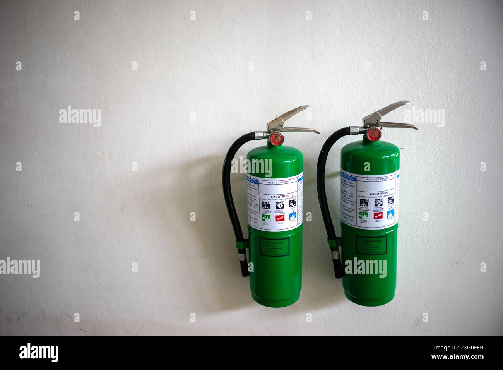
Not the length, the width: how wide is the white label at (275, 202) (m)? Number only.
0.15
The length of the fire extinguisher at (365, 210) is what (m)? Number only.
0.50
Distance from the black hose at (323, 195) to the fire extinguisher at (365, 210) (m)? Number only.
0.13
